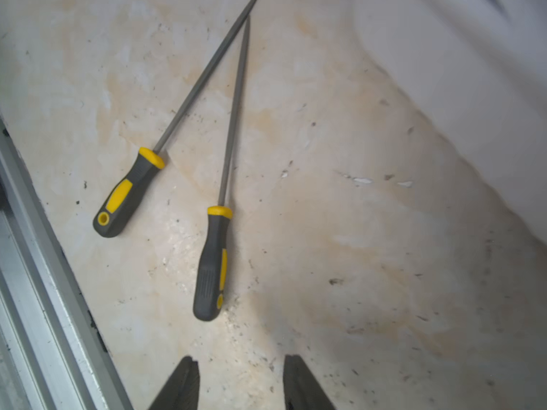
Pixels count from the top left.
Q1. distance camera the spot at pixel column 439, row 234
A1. About 13.6 cm

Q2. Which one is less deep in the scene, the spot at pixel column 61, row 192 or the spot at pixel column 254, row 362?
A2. The spot at pixel column 254, row 362

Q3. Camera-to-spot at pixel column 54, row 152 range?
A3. About 16.5 cm

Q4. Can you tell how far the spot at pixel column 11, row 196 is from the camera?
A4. About 16.3 cm

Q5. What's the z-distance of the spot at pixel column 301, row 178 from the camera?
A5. About 14.5 cm

